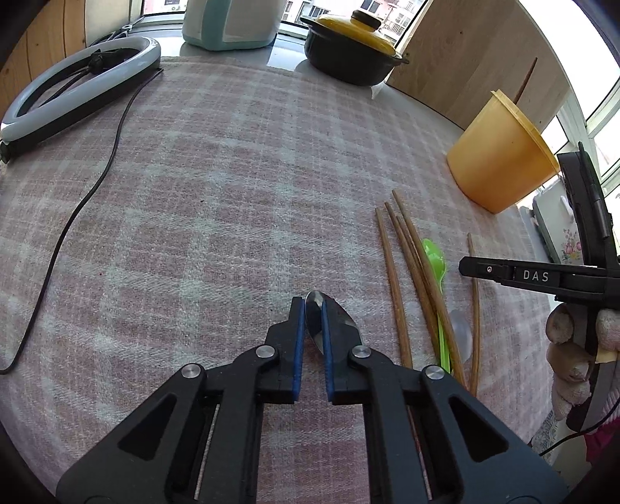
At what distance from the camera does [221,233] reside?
0.136 m

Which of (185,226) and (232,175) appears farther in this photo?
(232,175)

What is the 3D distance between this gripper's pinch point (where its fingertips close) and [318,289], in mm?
15

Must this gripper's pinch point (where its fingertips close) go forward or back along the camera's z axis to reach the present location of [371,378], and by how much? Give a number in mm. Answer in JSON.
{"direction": "back", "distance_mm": 67}

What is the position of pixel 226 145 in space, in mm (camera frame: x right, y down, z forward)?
(-67, -78, 168)

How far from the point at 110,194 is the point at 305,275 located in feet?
0.476

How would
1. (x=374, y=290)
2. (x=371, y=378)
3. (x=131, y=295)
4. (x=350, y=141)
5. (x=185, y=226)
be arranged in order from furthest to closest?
(x=350, y=141), (x=374, y=290), (x=185, y=226), (x=131, y=295), (x=371, y=378)

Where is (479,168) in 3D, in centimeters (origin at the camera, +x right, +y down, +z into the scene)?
(21.8, -10.0, 24.1)

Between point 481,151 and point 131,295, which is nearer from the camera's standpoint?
point 131,295

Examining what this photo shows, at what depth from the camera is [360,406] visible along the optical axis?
116 millimetres

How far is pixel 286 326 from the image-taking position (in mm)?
95

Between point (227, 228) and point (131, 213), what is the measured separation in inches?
2.62

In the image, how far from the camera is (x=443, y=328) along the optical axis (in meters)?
0.150

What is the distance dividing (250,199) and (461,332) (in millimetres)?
201

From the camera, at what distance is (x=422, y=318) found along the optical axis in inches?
6.29

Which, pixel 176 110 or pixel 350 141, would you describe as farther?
pixel 350 141

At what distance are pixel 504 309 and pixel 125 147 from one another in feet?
1.350

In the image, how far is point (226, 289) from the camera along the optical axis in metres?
0.123

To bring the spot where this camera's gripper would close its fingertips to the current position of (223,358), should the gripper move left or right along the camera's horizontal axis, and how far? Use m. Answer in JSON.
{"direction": "left", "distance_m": 0.044}

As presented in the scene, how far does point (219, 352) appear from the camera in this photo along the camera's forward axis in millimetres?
107

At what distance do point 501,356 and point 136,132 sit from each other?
0.412 meters

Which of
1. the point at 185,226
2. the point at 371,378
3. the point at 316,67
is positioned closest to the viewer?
the point at 371,378

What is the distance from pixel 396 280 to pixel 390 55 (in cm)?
35.6

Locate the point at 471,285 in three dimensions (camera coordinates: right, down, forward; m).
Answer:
(0.159, 0.041, 0.197)

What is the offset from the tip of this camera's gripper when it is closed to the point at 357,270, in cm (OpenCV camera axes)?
(3.1, -1.7, 2.8)

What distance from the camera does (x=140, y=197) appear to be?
0.411ft

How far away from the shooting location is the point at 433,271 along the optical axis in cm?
17.1
